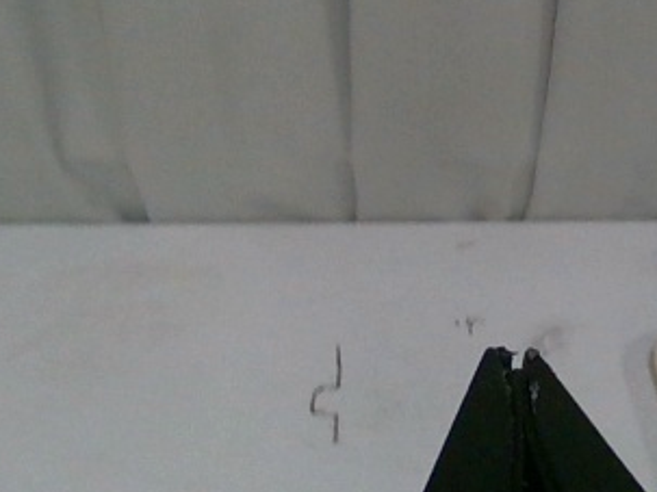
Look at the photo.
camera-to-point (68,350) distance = 0.519 meters
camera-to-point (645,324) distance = 0.502 meters
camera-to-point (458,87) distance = 0.513 meters
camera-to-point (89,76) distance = 0.541 meters
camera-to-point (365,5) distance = 0.481 meters
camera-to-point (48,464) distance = 0.449 meters
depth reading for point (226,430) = 0.458 meters
